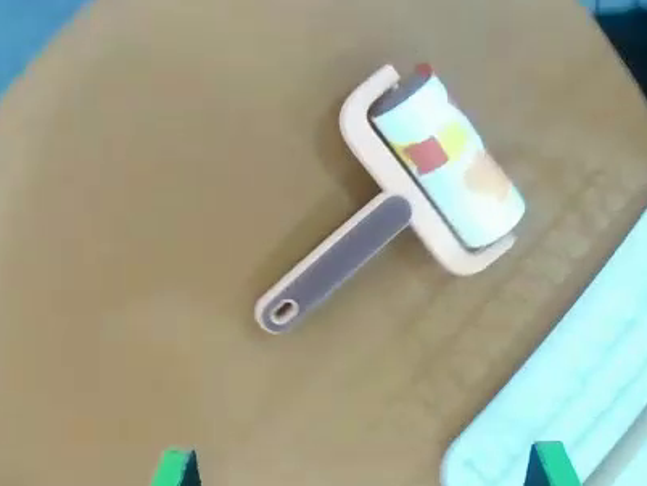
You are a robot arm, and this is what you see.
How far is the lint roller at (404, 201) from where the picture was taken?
roughly 34.0 centimeters

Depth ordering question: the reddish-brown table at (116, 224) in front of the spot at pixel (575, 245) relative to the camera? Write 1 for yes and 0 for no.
1

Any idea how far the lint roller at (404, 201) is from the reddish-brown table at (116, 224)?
roughly 16.8 centimeters

